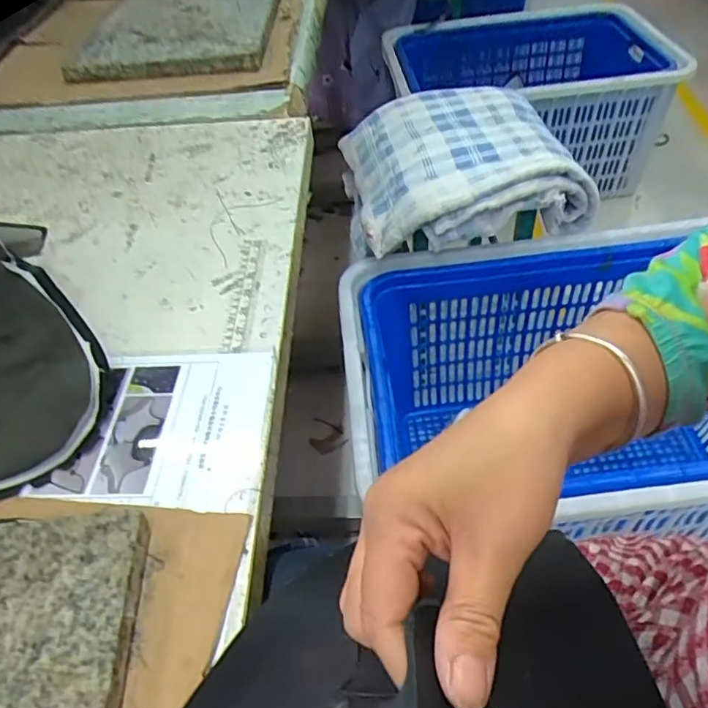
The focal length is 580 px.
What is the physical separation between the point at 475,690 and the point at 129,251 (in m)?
0.56

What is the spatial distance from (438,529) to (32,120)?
89.7 centimetres

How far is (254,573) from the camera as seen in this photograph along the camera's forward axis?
379mm

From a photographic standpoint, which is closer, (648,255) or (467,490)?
(467,490)

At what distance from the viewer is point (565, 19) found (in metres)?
2.02

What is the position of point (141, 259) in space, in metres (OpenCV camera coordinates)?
(-0.218, -0.097, 0.613)

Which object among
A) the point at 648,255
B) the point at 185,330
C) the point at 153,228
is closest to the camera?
the point at 185,330

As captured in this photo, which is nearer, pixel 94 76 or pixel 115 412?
pixel 115 412

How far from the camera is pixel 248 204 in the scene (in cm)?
65.9

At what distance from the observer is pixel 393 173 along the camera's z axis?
3.697ft

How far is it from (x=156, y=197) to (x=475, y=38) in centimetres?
176.9

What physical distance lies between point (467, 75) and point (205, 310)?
2.01 meters

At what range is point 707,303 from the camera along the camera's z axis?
0.28 meters

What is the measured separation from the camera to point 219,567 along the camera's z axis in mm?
375

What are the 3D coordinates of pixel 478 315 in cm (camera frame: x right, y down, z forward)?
(25.8, -7.8, 119.7)

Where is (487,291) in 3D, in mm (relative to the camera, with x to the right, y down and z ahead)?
(264, -122, 1147)

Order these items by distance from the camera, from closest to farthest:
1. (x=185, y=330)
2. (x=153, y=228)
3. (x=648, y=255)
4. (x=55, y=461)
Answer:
1. (x=55, y=461)
2. (x=185, y=330)
3. (x=153, y=228)
4. (x=648, y=255)

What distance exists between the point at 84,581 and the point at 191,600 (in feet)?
0.21

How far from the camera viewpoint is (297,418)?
1.35m

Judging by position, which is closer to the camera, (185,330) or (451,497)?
(451,497)

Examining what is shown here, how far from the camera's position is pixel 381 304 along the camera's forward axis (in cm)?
113.7

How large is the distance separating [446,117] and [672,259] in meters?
0.99

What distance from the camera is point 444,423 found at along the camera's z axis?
1.32m
